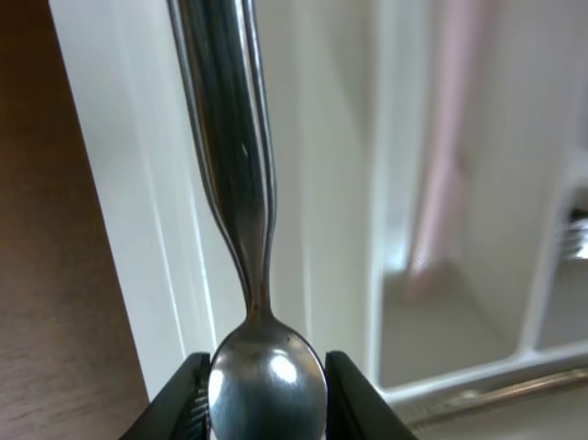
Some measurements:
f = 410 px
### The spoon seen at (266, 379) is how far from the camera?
8.5 cm

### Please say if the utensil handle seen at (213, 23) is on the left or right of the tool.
left

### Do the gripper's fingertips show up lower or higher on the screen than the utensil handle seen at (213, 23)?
lower

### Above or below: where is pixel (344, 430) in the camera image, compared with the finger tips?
below

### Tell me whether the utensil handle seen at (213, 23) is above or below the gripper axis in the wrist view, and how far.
up by 7.3 cm

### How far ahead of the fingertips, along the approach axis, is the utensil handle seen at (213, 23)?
1.4 cm

